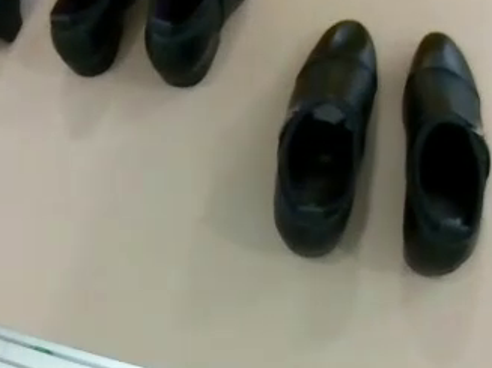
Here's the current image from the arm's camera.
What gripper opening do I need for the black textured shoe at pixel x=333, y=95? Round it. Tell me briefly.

I'd put it at 7 cm.

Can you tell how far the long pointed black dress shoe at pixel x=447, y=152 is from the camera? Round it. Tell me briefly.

It's roughly 48 cm from the lens.

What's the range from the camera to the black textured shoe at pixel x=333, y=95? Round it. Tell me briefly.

Somewhere near 48 cm.

